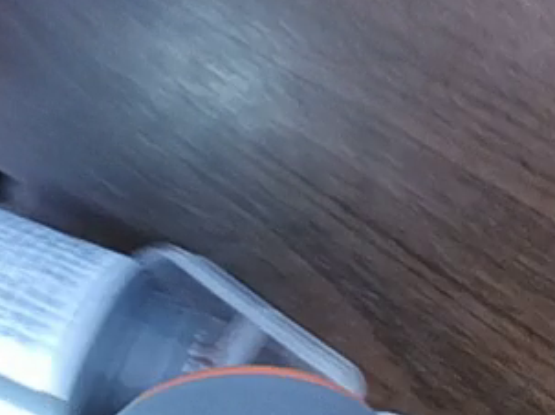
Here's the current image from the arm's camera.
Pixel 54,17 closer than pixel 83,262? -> No.
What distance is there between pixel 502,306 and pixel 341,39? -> 7.9cm.
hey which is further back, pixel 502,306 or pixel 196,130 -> Pixel 196,130.
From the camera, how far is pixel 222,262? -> 16.5cm.
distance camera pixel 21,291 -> 10.0cm.
